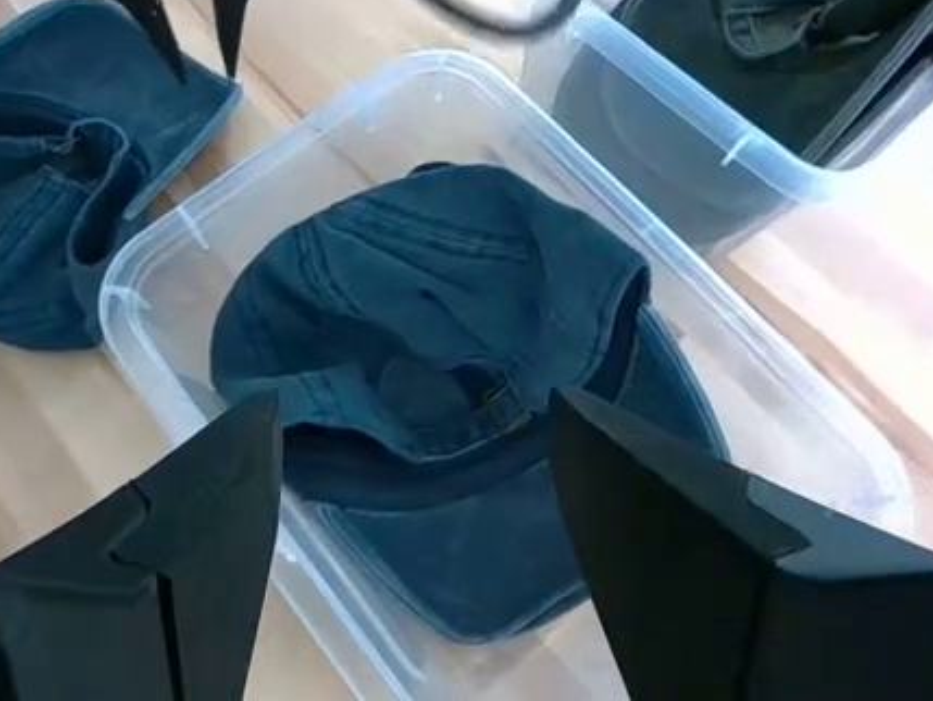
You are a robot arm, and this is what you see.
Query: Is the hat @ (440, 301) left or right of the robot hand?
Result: Easy: right.
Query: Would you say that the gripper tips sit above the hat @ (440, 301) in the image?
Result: No.
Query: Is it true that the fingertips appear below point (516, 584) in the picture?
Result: No.
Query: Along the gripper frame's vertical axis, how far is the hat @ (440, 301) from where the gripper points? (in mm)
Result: It's 44 millimeters down.
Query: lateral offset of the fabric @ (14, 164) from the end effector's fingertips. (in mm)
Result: Just about 221 millimeters left.
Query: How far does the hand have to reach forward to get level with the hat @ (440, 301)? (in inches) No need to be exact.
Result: The hat @ (440, 301) is 7 inches ahead.
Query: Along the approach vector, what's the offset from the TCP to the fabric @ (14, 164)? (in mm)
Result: 330 millimeters or so.
